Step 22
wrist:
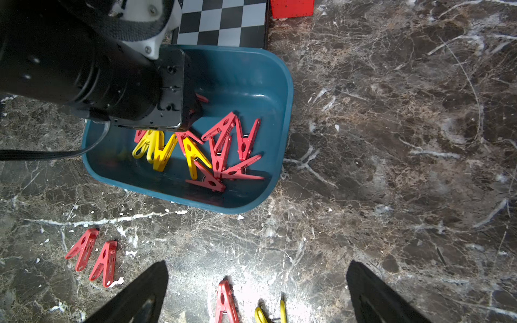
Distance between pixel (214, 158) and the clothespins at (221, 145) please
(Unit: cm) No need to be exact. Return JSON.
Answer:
{"value_cm": 2}
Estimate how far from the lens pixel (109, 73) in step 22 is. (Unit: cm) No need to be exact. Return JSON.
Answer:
{"value_cm": 12}
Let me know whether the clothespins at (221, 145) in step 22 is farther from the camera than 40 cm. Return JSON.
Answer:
{"value": false}
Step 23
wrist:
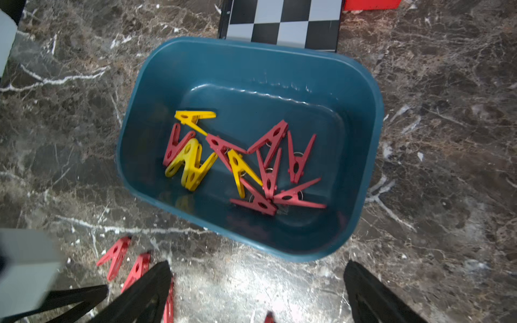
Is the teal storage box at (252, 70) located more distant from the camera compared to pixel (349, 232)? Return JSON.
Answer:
{"value": true}
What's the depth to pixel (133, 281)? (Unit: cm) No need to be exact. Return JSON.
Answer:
{"value_cm": 24}
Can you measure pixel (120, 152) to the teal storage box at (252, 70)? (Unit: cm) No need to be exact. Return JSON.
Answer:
{"value_cm": 17}
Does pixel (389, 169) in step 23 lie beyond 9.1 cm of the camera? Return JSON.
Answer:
{"value": true}
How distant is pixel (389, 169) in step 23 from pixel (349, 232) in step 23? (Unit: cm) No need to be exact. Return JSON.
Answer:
{"value_cm": 10}
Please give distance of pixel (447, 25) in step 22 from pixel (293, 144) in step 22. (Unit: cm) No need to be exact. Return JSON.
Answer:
{"value_cm": 23}
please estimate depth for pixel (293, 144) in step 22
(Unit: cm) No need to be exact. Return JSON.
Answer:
{"value_cm": 24}
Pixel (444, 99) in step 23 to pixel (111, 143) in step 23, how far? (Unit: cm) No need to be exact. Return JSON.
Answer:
{"value_cm": 44}
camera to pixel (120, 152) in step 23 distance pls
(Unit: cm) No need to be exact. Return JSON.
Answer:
{"value_cm": 20}
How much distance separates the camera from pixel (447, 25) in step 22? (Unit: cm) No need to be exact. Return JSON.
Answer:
{"value_cm": 22}
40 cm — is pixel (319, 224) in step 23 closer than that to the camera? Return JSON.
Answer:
{"value": true}
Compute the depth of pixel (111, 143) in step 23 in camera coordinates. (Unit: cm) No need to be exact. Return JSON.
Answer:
{"value_cm": 29}
